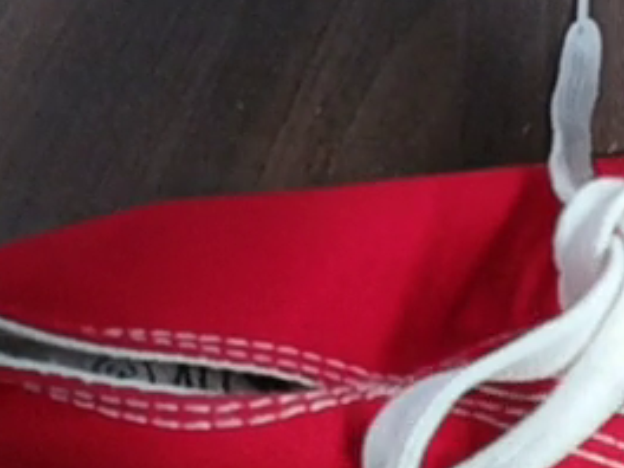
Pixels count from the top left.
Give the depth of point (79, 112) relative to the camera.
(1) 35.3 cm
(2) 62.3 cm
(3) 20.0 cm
3
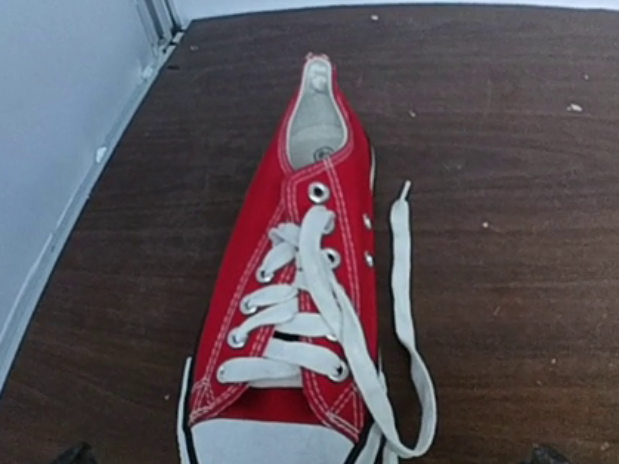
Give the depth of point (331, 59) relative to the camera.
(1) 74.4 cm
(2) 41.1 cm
2
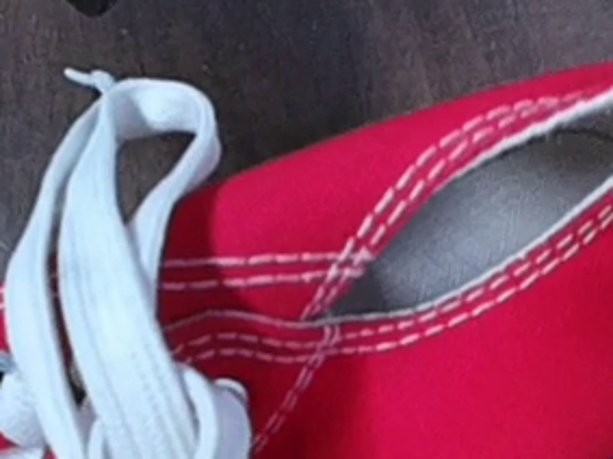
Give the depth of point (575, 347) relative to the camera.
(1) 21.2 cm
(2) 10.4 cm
2
